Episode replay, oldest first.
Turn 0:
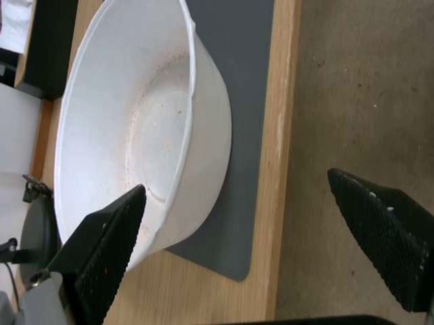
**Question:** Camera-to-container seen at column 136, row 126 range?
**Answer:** Approximately 12.0 inches

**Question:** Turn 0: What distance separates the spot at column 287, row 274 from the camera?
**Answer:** Approximately 34.2 inches

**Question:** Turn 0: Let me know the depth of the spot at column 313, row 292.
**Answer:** Approximately 32.3 inches

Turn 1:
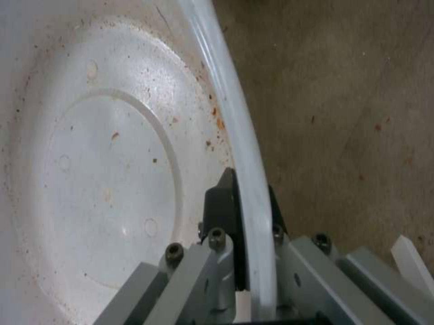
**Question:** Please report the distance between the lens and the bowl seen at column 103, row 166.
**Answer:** Approximately 6.6 inches

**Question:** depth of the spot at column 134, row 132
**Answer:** Approximately 6.4 inches

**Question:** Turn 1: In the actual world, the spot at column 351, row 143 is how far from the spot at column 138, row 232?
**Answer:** Approximately 25.5 inches

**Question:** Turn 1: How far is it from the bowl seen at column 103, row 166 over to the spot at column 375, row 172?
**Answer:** Approximately 27.8 inches

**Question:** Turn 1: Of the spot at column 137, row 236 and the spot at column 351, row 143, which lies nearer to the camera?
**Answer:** The spot at column 137, row 236

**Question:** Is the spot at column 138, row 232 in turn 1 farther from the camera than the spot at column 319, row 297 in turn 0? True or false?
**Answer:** False

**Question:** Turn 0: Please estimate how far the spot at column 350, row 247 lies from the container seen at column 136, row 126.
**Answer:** Approximately 32.0 inches

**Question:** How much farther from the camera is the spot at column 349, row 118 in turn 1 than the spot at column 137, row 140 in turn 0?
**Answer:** 12.6 inches

